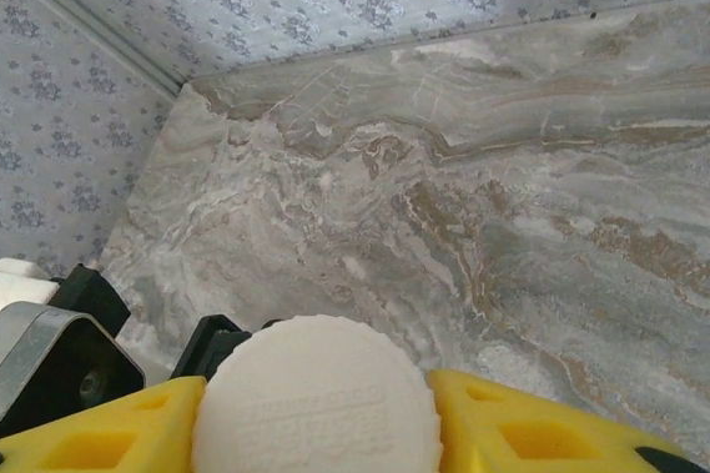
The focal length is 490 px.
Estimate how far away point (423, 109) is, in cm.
48.1
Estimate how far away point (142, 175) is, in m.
0.743
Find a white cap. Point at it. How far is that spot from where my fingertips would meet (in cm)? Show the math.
Where the fingertips would meet: at (317, 398), depth ≈ 9.3 cm
White cap: at (317, 419), depth ≈ 7.9 cm
Forward = object depth - fingertip depth = 7.9 - 9.3 = -1.4 cm
Right of the fingertips ≈ 0.0 cm
Down from the fingertips ≈ -0.2 cm
Total distance = √(forward² + right² + down²) = √((-1.4)² + 0.0² + (-0.2)²) = 1.4 cm
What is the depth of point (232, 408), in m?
0.080
